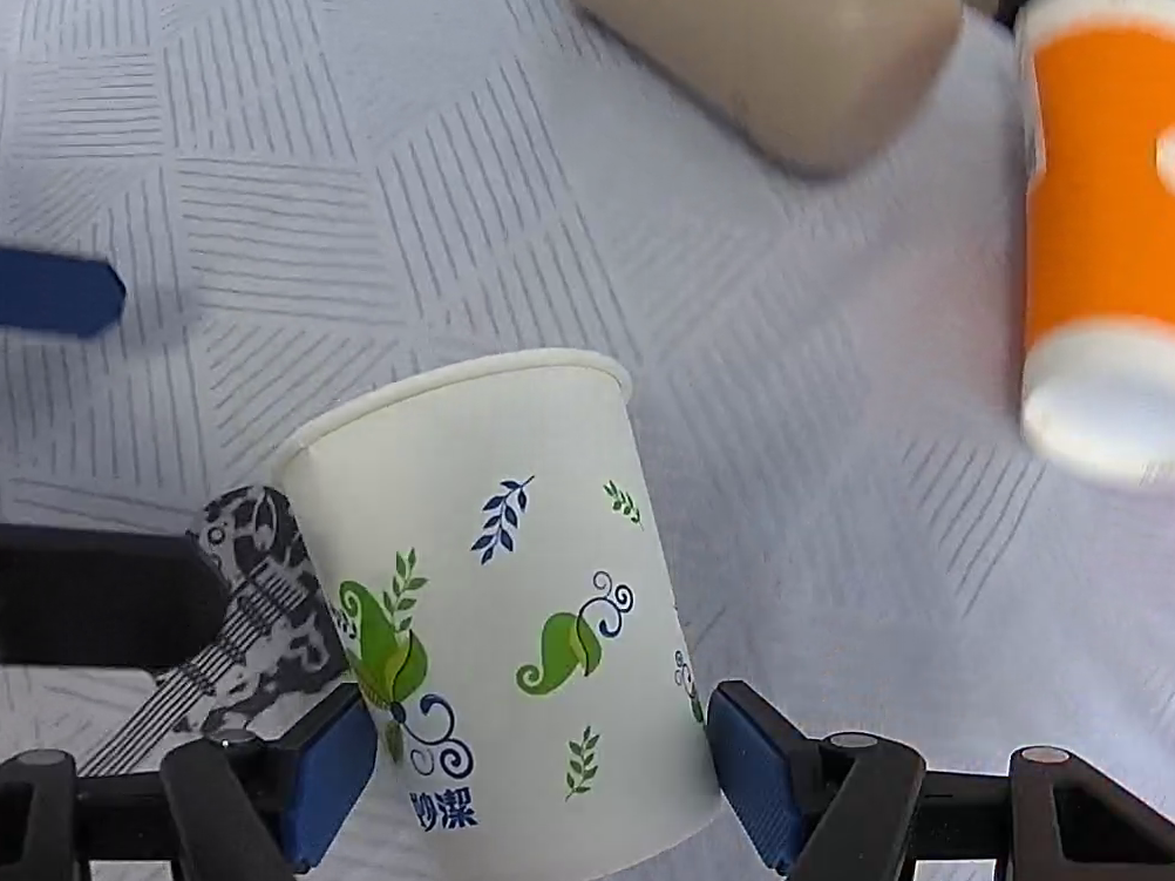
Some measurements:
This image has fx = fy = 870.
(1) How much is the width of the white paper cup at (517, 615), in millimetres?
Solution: The white paper cup at (517, 615): about 46 millimetres.
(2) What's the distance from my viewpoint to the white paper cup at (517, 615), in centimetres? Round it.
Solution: The camera is 11 centimetres from the white paper cup at (517, 615).
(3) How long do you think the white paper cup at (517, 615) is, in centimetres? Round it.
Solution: That's around 7 centimetres.
